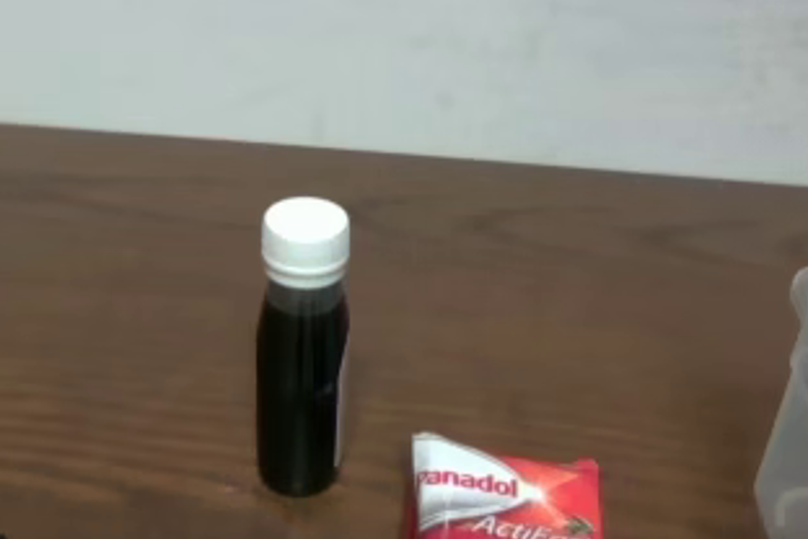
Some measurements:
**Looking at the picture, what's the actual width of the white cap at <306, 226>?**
For the white cap at <306, 226>, the width is 2.8 centimetres.

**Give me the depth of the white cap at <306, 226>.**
The camera is separated from the white cap at <306, 226> by 28.0 centimetres.

